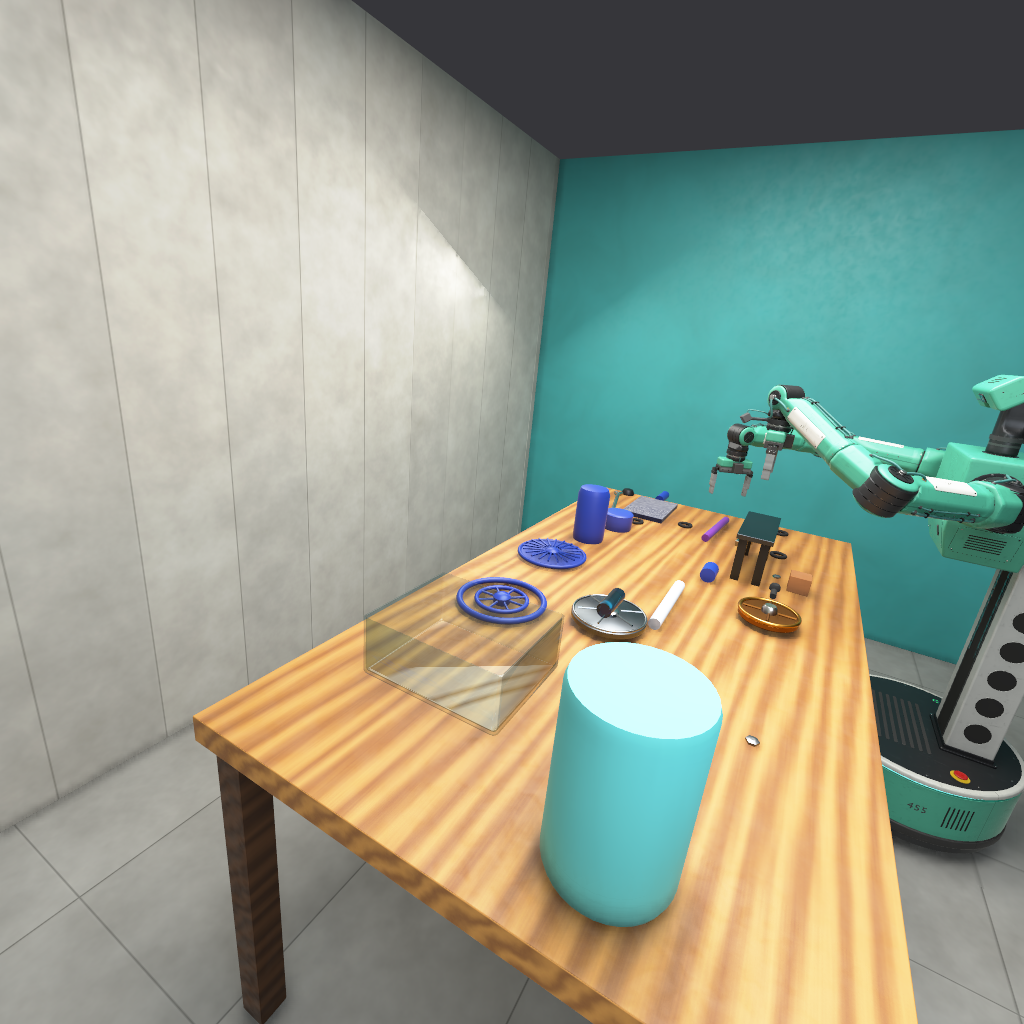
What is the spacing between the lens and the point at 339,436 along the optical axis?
2116mm

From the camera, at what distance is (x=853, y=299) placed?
100.45 inches

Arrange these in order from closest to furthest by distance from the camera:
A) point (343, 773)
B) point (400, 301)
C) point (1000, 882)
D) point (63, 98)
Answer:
point (343, 773) → point (63, 98) → point (1000, 882) → point (400, 301)

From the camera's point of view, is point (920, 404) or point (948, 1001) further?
point (920, 404)

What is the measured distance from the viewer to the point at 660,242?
2911mm

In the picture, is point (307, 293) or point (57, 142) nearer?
point (57, 142)

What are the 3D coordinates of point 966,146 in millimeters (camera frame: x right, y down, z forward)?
(1918, -1542, 2241)

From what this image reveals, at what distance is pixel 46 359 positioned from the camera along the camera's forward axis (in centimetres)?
126.4

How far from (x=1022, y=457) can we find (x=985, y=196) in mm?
1513

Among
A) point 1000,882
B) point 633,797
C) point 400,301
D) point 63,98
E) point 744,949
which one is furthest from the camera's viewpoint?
point 400,301

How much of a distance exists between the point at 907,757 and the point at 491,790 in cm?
154.1

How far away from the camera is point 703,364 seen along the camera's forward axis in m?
2.949

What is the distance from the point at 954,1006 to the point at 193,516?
2.370m

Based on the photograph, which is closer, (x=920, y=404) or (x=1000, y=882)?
(x=1000, y=882)

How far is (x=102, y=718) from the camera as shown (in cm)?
157.5

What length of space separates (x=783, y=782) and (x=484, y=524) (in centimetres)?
257.2

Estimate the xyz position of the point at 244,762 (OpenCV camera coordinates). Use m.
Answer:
(-0.409, 0.383, 0.812)

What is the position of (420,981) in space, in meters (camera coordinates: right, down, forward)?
(-0.204, 1.048, 1.186)

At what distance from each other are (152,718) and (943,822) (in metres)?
2.439

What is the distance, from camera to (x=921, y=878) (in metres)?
1.542

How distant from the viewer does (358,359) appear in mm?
2107

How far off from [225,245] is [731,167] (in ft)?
7.976

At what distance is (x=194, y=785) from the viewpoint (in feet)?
5.282
